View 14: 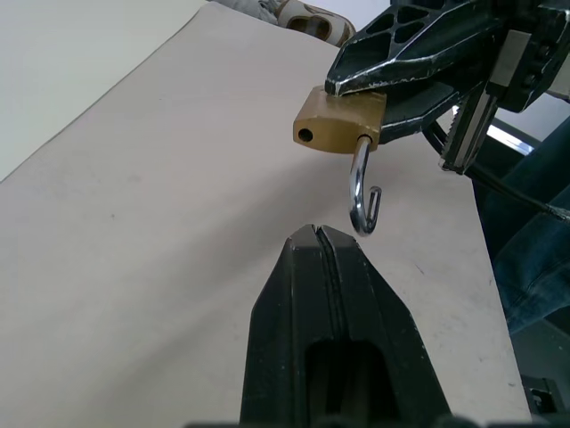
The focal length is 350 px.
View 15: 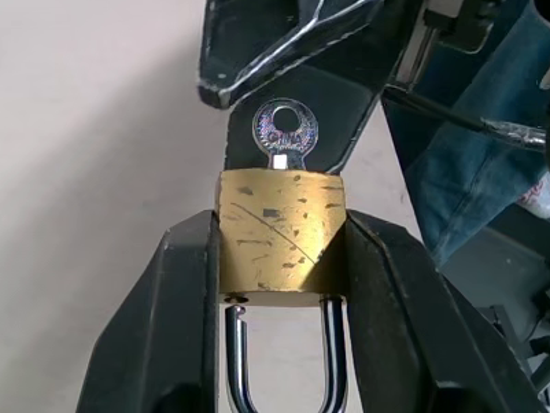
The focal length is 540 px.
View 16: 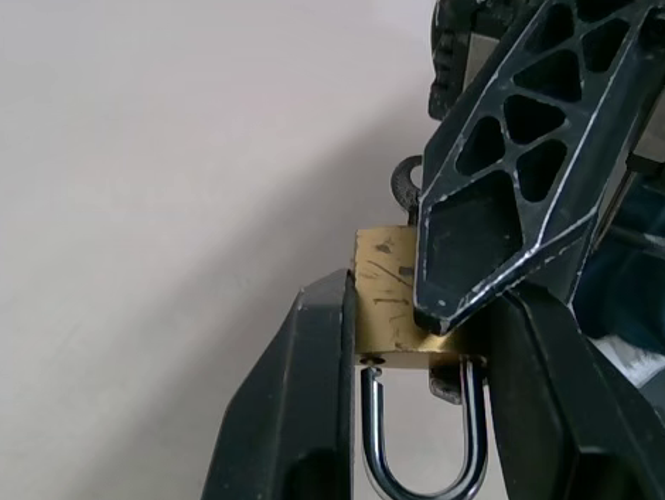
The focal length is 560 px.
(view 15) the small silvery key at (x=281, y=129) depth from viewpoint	102mm
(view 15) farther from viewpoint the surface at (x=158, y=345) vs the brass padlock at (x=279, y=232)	The brass padlock at (x=279, y=232)
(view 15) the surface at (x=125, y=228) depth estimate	221mm
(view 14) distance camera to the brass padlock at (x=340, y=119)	99mm
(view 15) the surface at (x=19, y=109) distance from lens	238mm
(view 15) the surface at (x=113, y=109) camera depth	259mm
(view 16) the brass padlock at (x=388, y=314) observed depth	94mm
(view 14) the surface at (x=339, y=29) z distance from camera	642mm
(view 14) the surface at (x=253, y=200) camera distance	260mm
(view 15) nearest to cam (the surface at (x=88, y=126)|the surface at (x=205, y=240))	The surface at (x=205, y=240)
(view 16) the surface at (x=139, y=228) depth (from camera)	241mm
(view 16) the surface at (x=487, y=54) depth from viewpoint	114mm
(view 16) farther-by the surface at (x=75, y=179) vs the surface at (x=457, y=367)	152mm
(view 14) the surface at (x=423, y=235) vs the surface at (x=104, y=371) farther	The surface at (x=423, y=235)
